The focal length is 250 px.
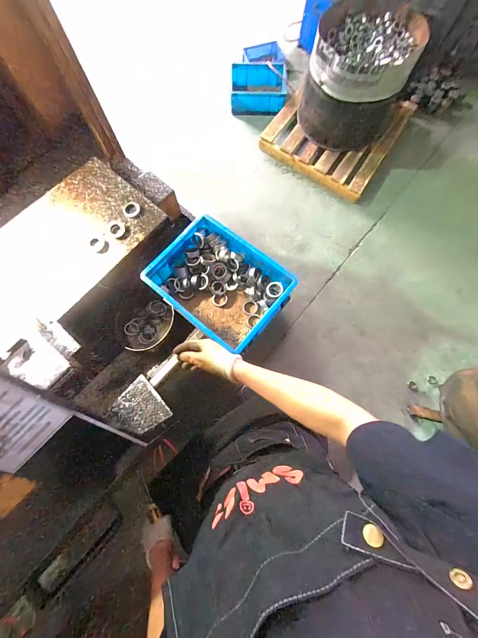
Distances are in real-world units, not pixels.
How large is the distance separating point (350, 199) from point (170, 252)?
1.43 m

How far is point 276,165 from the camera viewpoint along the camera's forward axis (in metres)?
1.74

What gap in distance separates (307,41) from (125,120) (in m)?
1.44

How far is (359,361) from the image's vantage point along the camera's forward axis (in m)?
1.48

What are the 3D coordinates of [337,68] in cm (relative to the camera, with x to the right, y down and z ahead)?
(49.6, -126.1, 128.3)

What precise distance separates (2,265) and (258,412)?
74.7 centimetres

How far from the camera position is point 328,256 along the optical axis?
1.64m

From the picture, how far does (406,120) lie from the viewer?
173.1 cm

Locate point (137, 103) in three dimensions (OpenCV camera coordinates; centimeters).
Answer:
(-64.0, -136.1, 161.0)

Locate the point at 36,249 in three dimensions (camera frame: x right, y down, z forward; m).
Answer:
(-0.547, -0.188, 0.689)

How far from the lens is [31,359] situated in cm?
57.3

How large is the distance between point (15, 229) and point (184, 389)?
25.22 inches

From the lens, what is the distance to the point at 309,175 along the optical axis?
1.69 metres

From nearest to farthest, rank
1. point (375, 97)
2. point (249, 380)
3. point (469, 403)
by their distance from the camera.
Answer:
point (249, 380)
point (469, 403)
point (375, 97)

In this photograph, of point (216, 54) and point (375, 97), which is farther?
point (216, 54)

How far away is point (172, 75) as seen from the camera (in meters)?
1.80

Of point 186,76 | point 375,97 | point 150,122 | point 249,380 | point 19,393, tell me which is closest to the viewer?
point 19,393

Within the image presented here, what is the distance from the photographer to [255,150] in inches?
70.21

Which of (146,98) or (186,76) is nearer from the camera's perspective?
(146,98)

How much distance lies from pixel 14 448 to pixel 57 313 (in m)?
0.43

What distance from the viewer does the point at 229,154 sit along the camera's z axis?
1.74 meters

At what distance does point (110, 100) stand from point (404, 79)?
5.433 ft

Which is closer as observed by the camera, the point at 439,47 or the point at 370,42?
the point at 370,42
